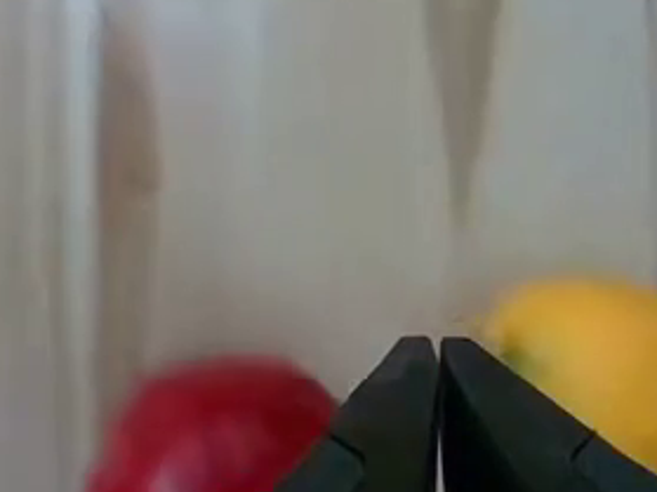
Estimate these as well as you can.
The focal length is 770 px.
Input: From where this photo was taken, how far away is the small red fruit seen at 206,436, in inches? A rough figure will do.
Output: The depth is 7 inches.
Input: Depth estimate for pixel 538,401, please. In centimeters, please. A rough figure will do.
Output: Somewhere near 8 centimeters.
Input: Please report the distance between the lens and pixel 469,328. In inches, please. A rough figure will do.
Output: The depth is 9 inches.
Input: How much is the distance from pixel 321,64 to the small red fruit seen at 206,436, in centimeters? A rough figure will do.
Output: Just about 11 centimeters.
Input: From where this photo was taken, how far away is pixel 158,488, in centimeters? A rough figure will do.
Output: Somewhere near 16 centimeters.
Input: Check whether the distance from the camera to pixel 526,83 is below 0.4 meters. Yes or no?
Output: yes
